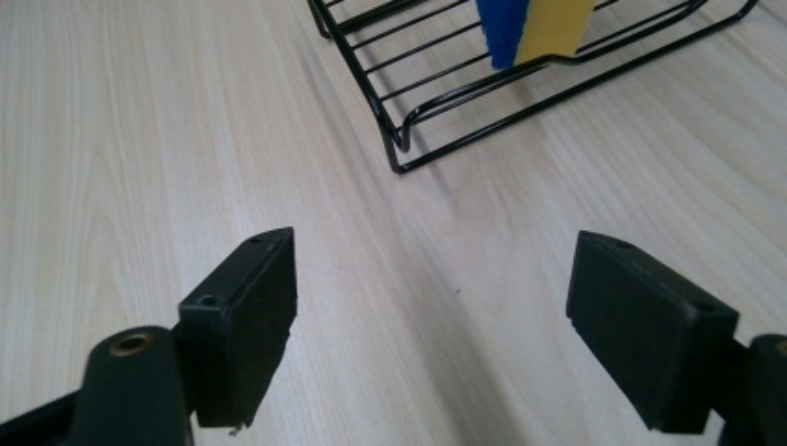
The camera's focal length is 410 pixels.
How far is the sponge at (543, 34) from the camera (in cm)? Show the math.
Physical size ~ 3.7 cm
Endpoints: (485, 34), (581, 34)
Size in pixels = 581 - 485 = 96 px
Distance = focal length * physical size / size in pixels = 410 * 3.7 / 96 = 15.8 cm
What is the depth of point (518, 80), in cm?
21.1
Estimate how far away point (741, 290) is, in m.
0.16
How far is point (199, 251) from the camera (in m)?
0.20
